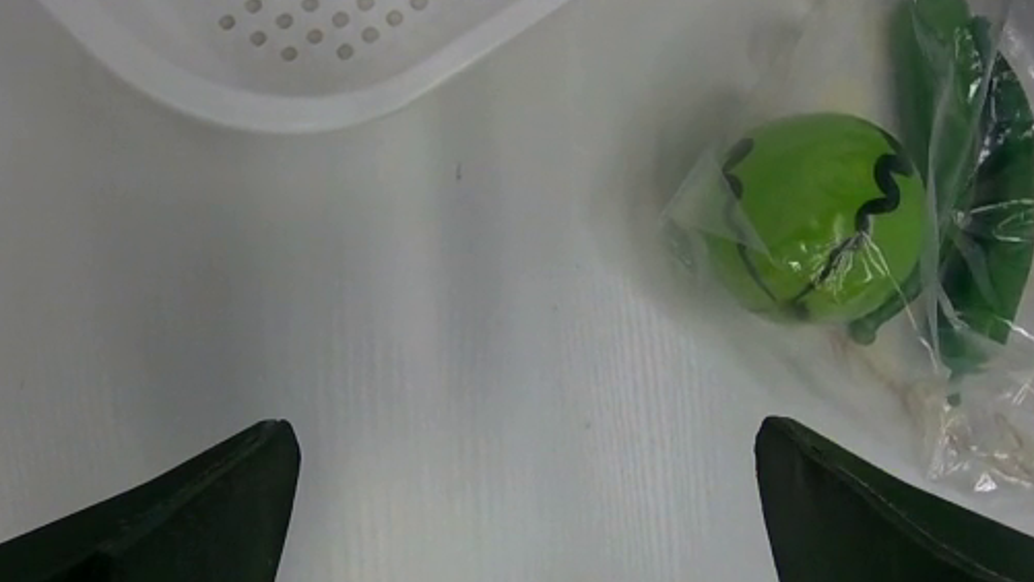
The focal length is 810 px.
Would the lime-green ball make it through a 30 mm-wide passage? Answer yes or no.
No.

